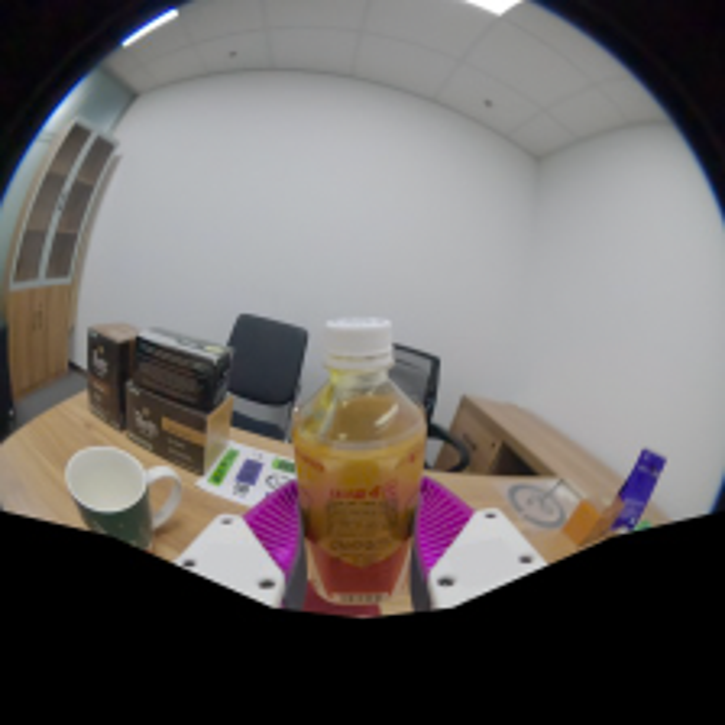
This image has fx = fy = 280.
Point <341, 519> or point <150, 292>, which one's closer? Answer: point <341, 519>
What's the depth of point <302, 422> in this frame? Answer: 10.1 cm
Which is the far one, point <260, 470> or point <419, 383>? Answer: point <419, 383>
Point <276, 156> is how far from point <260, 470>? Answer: 160.8 cm
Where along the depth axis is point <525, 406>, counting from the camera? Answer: 141.5 cm
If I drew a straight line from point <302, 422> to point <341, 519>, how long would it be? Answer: 4.0 cm
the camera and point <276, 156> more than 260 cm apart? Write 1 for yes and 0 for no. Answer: 0
